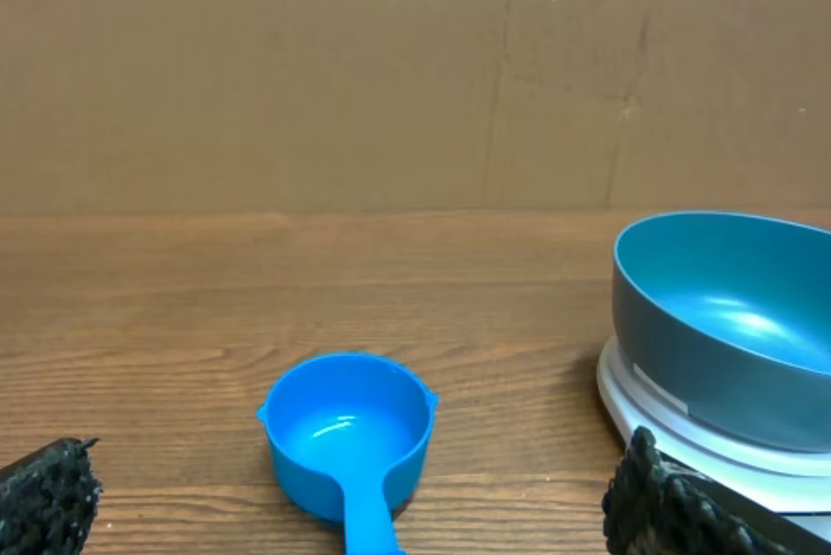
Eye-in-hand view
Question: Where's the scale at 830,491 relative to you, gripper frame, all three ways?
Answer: 9.2 inches right, 5.6 inches down, 4.9 inches forward.

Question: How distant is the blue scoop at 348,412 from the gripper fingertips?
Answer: 9.5 inches.

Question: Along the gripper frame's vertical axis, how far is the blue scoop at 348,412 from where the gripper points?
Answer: 5.8 inches down.

